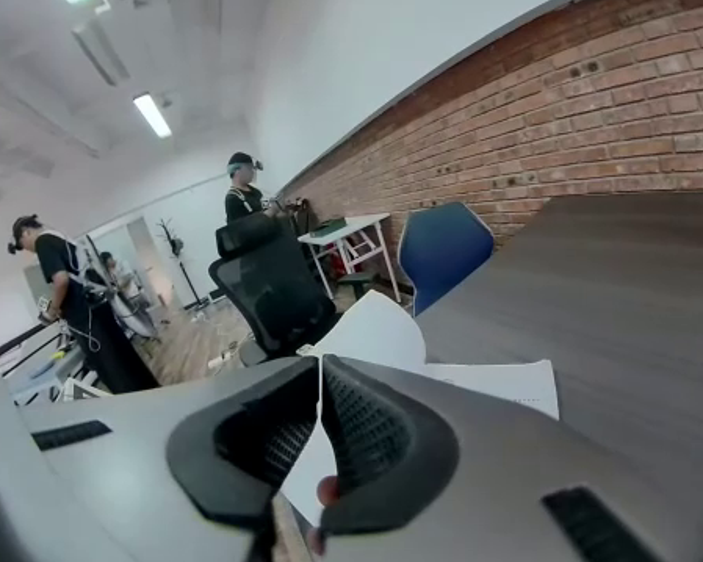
The camera depth at the surface at [371, 44] is ninety-six centimetres.
Between the surface at [158, 260] and the surface at [409, 227], the more distant from the lens is the surface at [158, 260].
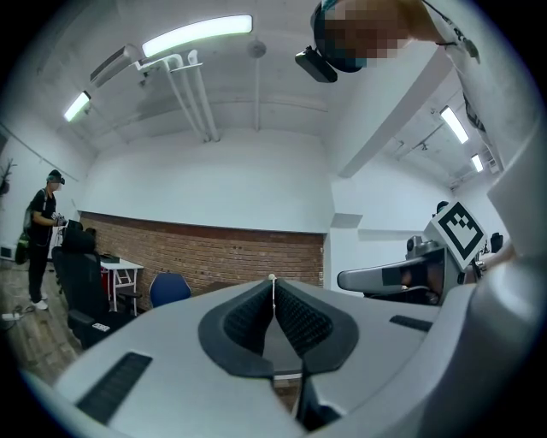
The camera depth at the surface at [182, 247] is one hundred sixty centimetres.
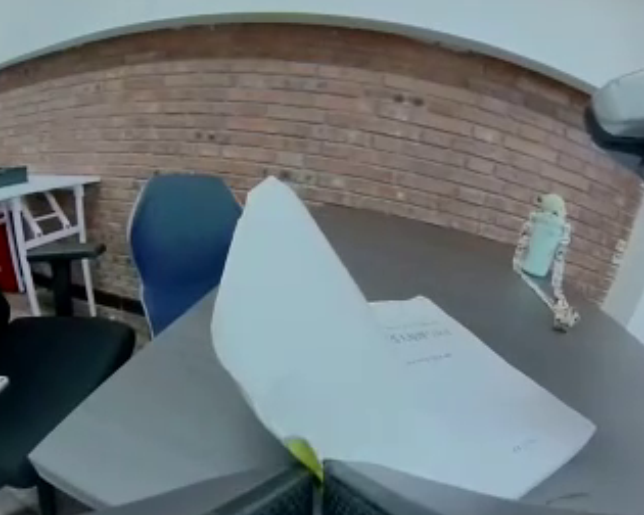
The camera depth at the surface at [477, 458] is eighteen centimetres.
